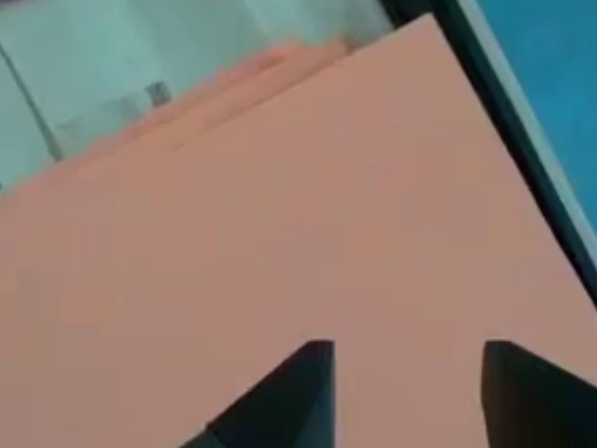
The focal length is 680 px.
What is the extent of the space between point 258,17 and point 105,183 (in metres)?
0.090

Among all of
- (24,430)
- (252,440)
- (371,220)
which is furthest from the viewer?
(371,220)

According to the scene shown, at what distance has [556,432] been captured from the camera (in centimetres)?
7.4

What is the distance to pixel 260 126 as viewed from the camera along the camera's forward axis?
27.2 cm

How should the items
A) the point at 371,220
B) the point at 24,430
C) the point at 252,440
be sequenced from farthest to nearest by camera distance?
the point at 371,220
the point at 24,430
the point at 252,440

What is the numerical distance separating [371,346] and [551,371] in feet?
0.607

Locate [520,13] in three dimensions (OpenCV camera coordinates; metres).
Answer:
(0.268, -0.252, 0.815)

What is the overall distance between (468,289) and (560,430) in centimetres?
21.5

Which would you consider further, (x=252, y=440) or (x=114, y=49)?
(x=114, y=49)

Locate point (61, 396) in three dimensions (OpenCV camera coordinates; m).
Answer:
(-0.082, 0.060, 0.240)

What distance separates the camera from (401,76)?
285 millimetres

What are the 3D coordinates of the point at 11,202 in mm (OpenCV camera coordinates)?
(-98, -7, 242)

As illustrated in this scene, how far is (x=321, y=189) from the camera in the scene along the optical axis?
0.901 ft

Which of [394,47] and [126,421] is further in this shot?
[394,47]

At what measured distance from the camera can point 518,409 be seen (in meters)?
0.085

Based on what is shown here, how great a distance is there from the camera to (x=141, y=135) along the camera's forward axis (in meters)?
0.259

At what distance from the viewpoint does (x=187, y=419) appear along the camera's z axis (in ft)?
0.816

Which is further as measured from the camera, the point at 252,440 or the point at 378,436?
the point at 378,436

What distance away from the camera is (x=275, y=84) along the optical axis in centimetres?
27.6

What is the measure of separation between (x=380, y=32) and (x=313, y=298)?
114 millimetres

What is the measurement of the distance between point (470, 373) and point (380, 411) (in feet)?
0.142

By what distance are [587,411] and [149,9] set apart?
23.5cm

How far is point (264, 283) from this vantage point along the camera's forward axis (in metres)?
0.264
